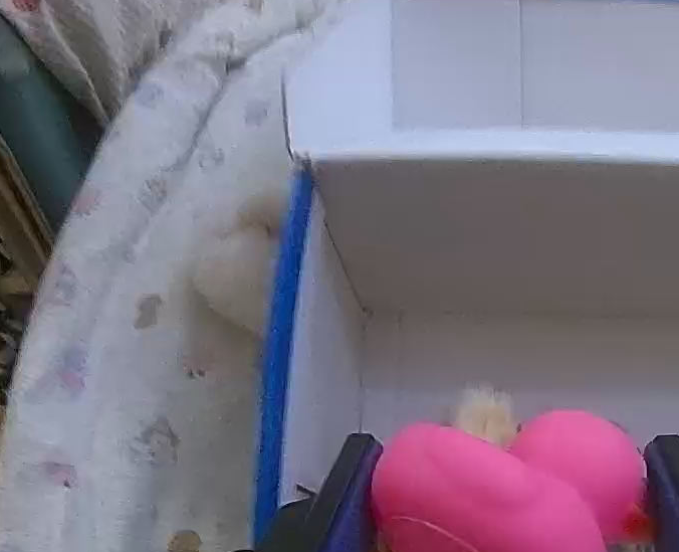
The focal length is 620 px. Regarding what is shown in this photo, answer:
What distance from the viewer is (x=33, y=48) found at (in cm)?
38.5

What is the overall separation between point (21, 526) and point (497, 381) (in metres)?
0.277

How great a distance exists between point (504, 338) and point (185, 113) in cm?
33.0

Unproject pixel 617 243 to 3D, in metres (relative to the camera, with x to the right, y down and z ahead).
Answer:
(0.114, -0.014, 0.237)

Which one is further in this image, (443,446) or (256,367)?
(256,367)

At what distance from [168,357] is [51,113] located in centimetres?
21.1

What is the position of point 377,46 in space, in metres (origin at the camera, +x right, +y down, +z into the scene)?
(0.019, -0.145, 0.377)

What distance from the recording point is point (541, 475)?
9.1cm

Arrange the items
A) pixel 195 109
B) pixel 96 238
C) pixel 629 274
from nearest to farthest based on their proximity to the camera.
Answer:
pixel 629 274 < pixel 96 238 < pixel 195 109

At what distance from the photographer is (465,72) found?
407mm

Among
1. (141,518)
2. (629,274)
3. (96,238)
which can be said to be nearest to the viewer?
(629,274)

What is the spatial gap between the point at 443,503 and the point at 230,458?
25.2 cm

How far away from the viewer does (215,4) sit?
0.555m

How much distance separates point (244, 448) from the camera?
1.075ft

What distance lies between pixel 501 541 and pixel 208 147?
0.452m

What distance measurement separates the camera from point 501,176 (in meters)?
0.214

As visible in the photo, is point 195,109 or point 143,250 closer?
point 143,250

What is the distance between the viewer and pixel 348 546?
0.095 m

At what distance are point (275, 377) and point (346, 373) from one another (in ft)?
0.305

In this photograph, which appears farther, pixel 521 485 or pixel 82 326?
pixel 82 326

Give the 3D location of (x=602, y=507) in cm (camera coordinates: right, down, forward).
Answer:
(4.3, 4.0, 9.3)

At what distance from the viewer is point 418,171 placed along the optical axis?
219 mm

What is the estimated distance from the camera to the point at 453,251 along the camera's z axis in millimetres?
262
